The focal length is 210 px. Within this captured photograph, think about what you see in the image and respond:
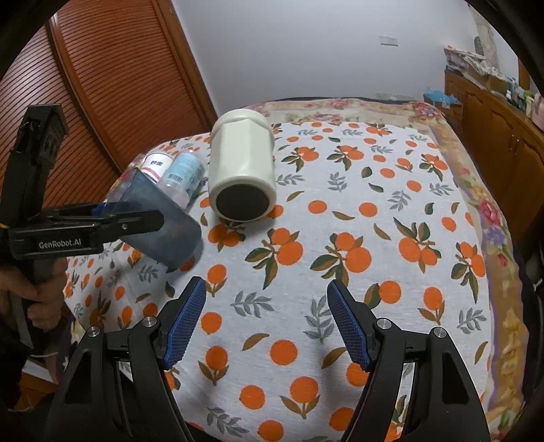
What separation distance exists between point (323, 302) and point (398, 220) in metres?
0.118

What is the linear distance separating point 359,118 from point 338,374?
1124 mm

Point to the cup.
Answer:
(166, 221)

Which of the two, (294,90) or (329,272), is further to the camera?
(294,90)

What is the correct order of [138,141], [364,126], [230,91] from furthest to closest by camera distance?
[230,91]
[138,141]
[364,126]

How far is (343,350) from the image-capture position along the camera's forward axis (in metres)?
0.130

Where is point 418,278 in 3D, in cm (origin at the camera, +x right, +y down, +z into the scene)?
(13.4, 4.7, 14.5)

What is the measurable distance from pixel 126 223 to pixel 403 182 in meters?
0.293

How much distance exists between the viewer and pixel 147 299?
19.9 centimetres

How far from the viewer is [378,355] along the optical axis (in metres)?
0.059

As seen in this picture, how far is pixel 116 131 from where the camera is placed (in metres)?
0.701

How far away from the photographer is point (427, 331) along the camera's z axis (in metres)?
0.114

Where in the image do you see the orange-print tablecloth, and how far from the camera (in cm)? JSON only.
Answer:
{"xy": [339, 238], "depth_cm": 19.4}

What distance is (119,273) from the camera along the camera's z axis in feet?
0.771

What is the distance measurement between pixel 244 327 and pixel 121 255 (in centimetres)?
22.5

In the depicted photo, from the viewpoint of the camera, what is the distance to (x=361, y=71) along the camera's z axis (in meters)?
1.433

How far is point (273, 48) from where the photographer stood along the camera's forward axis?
58.55 inches

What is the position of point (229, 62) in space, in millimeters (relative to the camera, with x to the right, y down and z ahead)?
(-392, -1726, 1702)

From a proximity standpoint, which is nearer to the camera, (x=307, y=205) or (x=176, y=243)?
(x=176, y=243)
